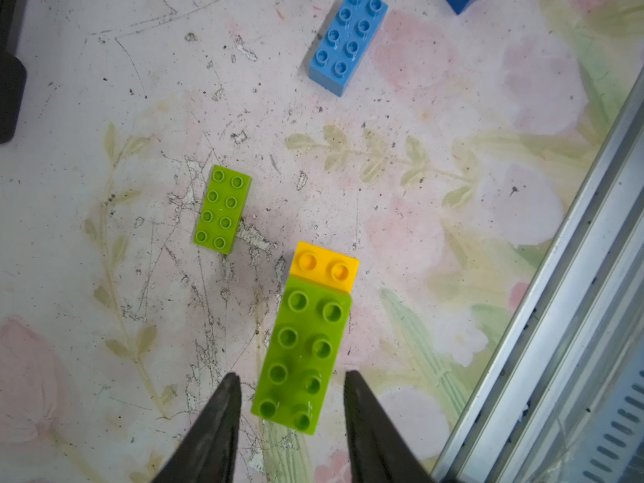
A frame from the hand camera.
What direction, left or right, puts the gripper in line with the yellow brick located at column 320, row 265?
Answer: Right, I think.
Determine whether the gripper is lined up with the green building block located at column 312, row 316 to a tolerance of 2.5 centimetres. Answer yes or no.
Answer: yes
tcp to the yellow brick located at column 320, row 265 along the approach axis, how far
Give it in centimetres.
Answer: Roughly 4.9 centimetres.
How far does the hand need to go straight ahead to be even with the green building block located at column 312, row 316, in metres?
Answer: Around 0.026 metres to go.
